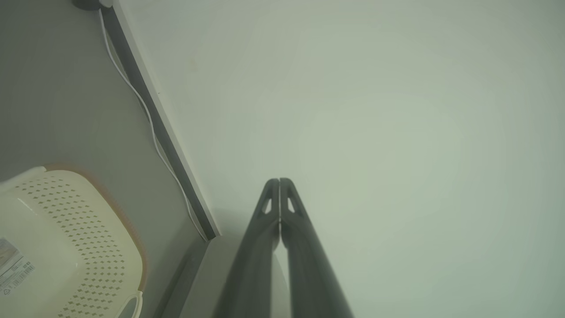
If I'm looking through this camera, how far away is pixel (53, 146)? Around 16.3 inches.
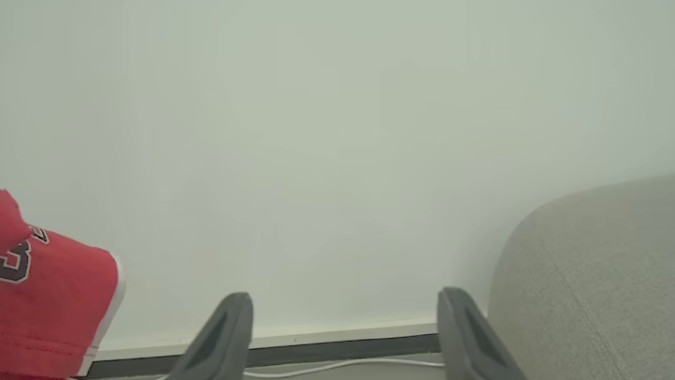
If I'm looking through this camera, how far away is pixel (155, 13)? Around 23.0 inches.
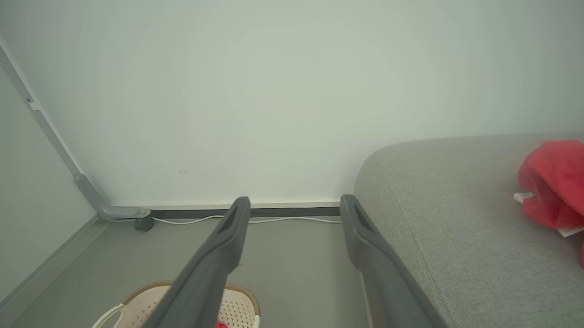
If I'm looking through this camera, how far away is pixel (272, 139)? Around 27.3 inches.
